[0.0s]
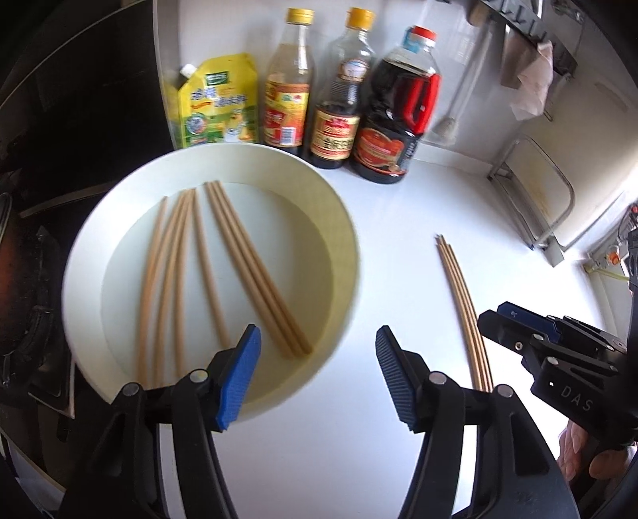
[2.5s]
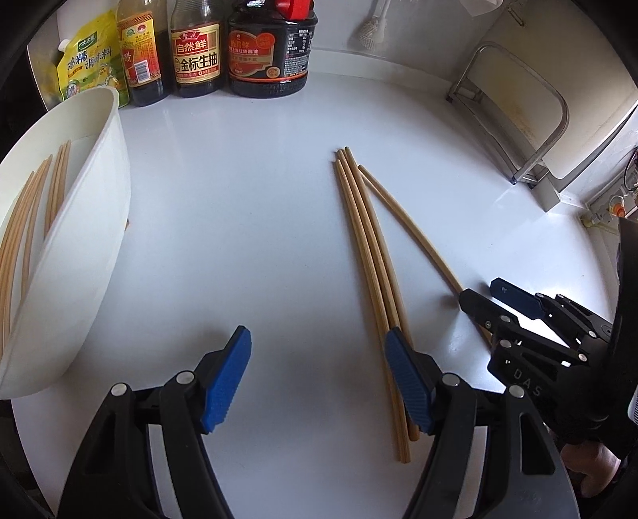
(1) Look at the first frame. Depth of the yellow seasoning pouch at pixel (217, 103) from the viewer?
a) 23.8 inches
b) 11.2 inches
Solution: b
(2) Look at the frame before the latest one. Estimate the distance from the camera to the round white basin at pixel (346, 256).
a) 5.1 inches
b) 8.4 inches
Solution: b
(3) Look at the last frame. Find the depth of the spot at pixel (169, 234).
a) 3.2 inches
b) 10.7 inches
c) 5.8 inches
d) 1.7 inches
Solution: c
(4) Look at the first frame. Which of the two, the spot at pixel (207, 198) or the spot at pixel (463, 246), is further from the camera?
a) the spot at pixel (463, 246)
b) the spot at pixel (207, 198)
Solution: a
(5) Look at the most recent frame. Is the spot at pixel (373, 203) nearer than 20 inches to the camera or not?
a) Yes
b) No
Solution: a
